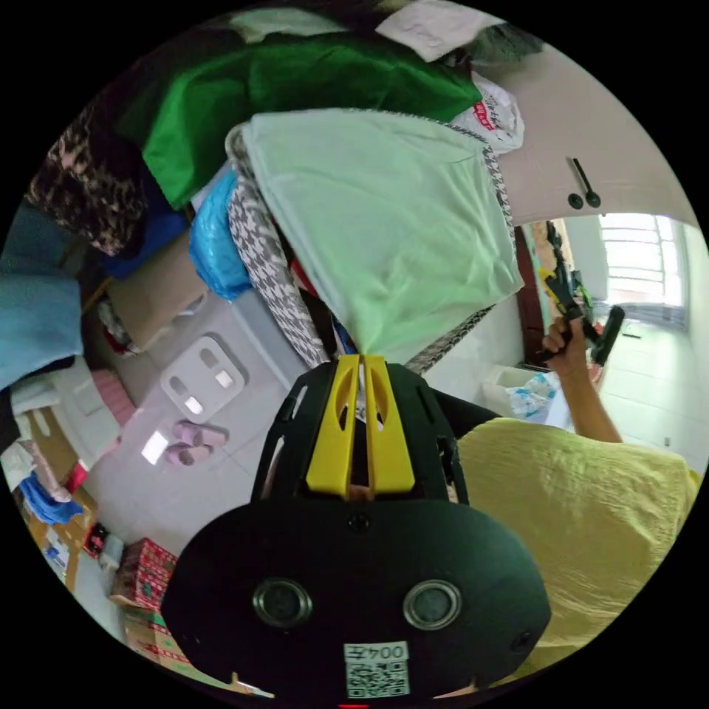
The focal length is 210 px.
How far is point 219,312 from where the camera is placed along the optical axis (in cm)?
78.6

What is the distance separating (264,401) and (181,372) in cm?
42.9

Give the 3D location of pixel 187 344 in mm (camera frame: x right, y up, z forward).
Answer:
(-767, 80, 750)

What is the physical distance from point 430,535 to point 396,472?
0.081ft

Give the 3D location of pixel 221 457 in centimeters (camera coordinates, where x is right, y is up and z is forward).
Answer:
(-70.4, -49.3, 88.0)

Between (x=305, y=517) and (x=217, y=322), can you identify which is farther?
(x=217, y=322)

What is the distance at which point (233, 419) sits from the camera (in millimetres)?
885

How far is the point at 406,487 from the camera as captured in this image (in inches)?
2.37

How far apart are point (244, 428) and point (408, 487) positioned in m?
1.068

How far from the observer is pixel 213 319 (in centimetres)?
78.1

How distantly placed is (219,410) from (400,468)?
1054 mm

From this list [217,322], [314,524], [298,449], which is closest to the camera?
[314,524]

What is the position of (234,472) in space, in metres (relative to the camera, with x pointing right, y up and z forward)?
(-0.665, -0.592, 0.917)

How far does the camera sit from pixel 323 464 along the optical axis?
6.6cm

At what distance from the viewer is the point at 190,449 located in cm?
78.8

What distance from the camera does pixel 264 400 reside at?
0.933 m

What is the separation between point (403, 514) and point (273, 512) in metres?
0.036

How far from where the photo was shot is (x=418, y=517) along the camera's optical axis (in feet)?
0.153

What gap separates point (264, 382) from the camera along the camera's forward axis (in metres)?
0.921

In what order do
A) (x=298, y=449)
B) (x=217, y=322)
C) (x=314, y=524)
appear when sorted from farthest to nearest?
(x=217, y=322) > (x=298, y=449) > (x=314, y=524)

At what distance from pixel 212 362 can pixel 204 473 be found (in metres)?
0.613
